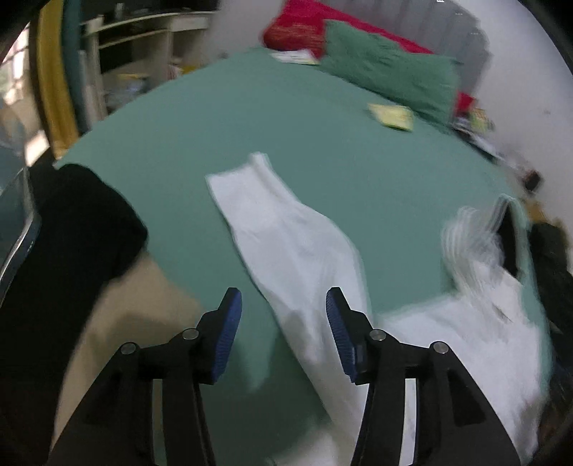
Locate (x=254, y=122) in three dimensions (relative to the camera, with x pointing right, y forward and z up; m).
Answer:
(-0.047, 0.317, 0.177)

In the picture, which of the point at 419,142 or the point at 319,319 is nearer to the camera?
the point at 319,319

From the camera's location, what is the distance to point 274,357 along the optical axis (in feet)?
0.449

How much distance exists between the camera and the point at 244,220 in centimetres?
18.9

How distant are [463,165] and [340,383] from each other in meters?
0.672

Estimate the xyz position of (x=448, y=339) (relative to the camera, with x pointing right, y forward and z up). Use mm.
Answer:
(164, 156, -105)

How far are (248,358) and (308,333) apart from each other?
0.151ft

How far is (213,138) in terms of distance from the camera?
0.271m

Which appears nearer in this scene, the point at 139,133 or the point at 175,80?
the point at 139,133

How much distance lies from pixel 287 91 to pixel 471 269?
50.5 centimetres

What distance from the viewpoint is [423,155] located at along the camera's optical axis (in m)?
0.401

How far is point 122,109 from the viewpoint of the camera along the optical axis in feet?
0.985

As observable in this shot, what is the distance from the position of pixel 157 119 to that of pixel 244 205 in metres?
0.251

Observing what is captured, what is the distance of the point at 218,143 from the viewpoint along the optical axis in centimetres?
26.6

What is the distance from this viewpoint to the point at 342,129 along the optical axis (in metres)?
0.363

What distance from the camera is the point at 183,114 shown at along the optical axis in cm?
30.4

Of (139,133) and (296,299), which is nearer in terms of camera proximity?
(296,299)

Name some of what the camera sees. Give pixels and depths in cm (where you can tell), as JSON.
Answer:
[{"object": "white sleeve", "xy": [287, 244], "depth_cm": 18.5}, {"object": "black garment", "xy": [72, 233]}, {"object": "green sheet", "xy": [322, 143], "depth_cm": 31.2}]
